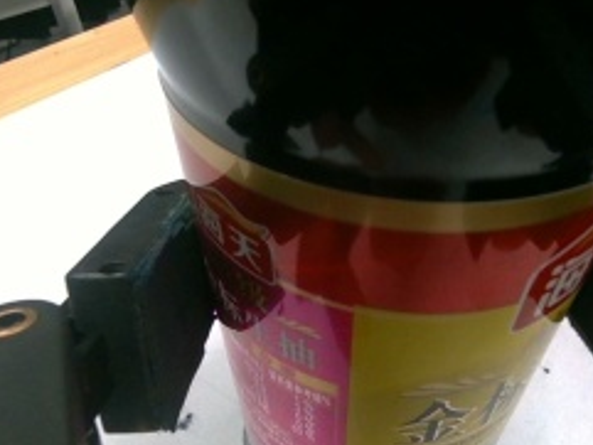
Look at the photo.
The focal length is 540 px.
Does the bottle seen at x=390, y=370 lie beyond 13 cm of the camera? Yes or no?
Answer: No
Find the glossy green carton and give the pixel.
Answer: There isn't a glossy green carton in this view.
